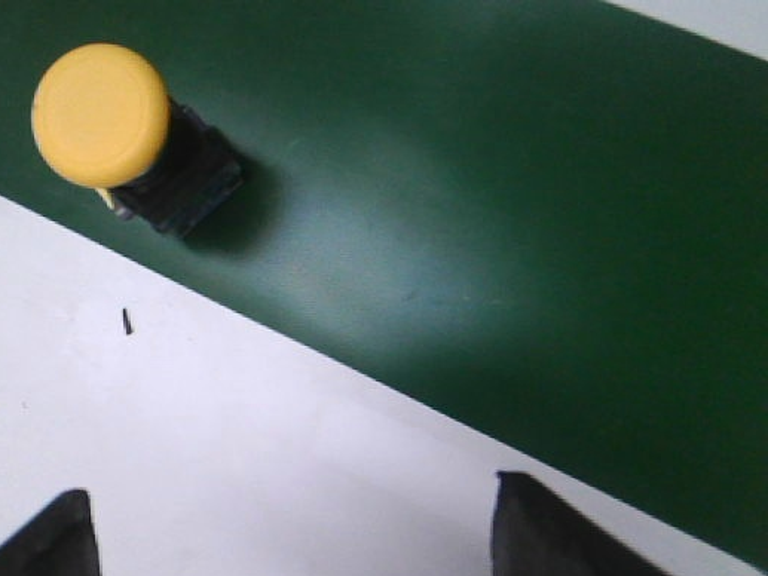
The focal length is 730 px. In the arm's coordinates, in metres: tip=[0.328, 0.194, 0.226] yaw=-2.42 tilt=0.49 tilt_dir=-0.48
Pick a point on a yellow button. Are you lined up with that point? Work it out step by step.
Yellow button: pixel (103, 104)
Where the gripper would land: (393, 456)
Error right in the picture ≈ -0.060 m
Error up in the picture ≈ 0.100 m
Picture right, in the arm's axes = (cos(yaw), sin(yaw)) = (cos(-2.42), sin(-2.42)) = (-0.751, -0.661)
Picture up, in the arm's axes = (-sin(yaw), cos(yaw)) = (0.661, -0.751)
Move = error right × picture right + error up × picture up = -0.060 × (-0.751, -0.661) + 0.100 × (0.661, -0.751) = (0.111, -0.035) m
Goal = tip + move = (0.328, 0.194) + (0.111, -0.035) = (0.439, 0.159) m
Distance to move = √(0.111² + (-0.035)²) = 0.116 m
Lined up (within 0.02 m)? 0.116 ≥ 0.02, so no
